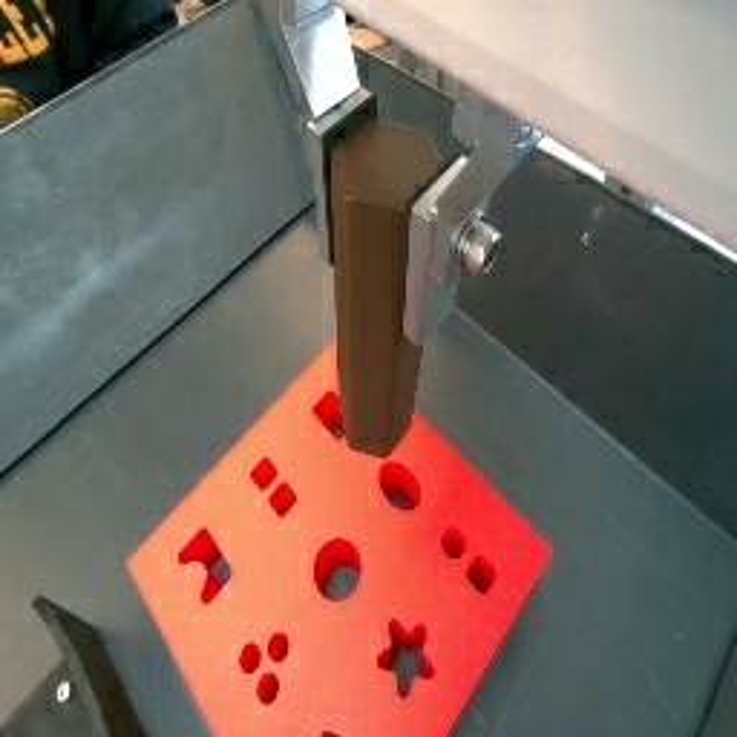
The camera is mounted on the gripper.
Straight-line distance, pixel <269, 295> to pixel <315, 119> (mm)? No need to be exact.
402 mm.
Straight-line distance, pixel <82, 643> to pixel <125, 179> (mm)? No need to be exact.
348 mm.
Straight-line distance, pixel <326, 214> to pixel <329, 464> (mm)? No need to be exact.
245 mm.
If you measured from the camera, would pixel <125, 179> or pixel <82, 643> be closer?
Pixel <82, 643>.
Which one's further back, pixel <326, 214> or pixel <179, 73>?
Pixel <179, 73>.
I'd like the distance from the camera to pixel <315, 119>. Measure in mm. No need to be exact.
130 mm.
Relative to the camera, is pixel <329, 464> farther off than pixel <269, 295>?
No.
